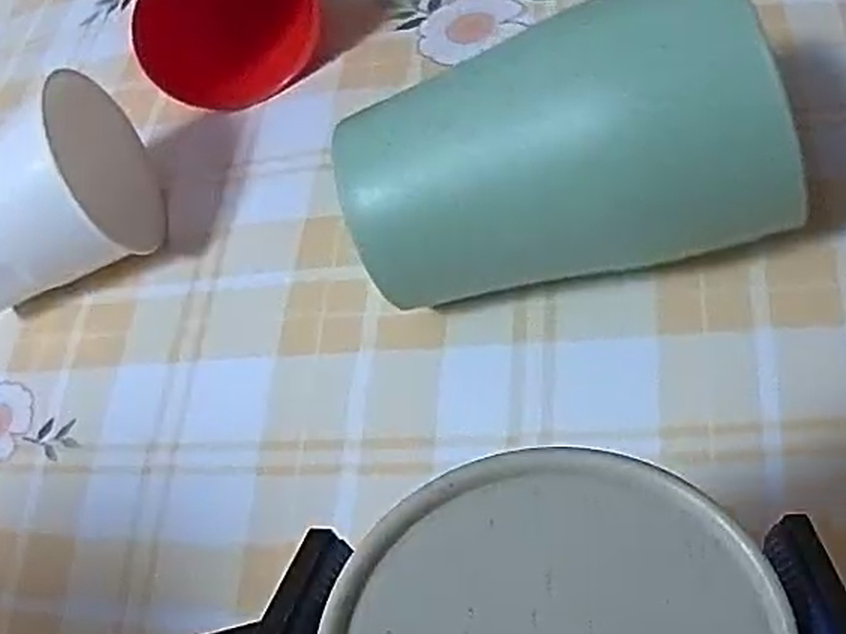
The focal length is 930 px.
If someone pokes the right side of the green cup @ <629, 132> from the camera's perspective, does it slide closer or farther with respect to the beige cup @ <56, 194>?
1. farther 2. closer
2

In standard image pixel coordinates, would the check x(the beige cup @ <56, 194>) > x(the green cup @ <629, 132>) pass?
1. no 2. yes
1

